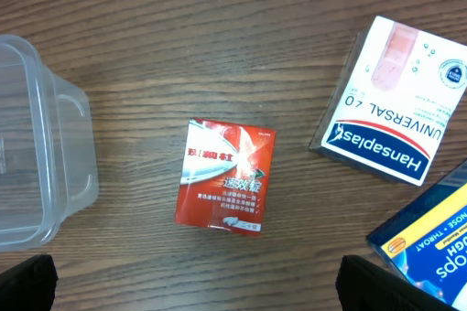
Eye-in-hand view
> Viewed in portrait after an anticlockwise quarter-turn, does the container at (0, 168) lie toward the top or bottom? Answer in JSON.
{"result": "bottom"}
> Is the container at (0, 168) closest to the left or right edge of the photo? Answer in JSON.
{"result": "left"}
